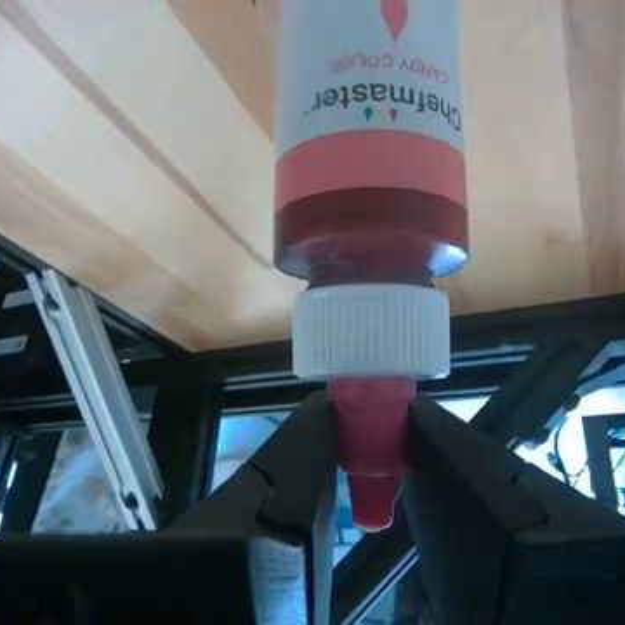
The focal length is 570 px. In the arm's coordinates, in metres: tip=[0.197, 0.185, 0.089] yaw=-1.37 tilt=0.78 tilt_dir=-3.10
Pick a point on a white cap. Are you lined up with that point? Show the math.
White cap: at (370, 334)
Going straight down, the gripper lands at: (405, 54)
Offset right in the image ≈ -0.002 m
Offset up in the image ≈ 0.024 m (as if seen from straight overhead; perspective puts the point's pixel below the landing spot)
Image right, in the arm's axes = (cos(yaw), sin(yaw)) = (cos(-1.37), sin(-1.37)) = (0.199, -0.980)
Image up, in the arm's axes = (-sin(yaw), cos(yaw)) = (0.980, 0.199)
Move = offset right × image right + offset up × image up = -0.002 × (0.199, -0.980) + 0.024 × (0.980, 0.199) = (0.023, 0.007) m
Goal = tip + move = (0.197, 0.185) + (0.023, 0.007) = (0.220, 0.192) m
Distance to move = √(0.023² + 0.007²) = 0.024 m
Lined up (within 0.02 m)? 0.024 ≥ 0.02, so no
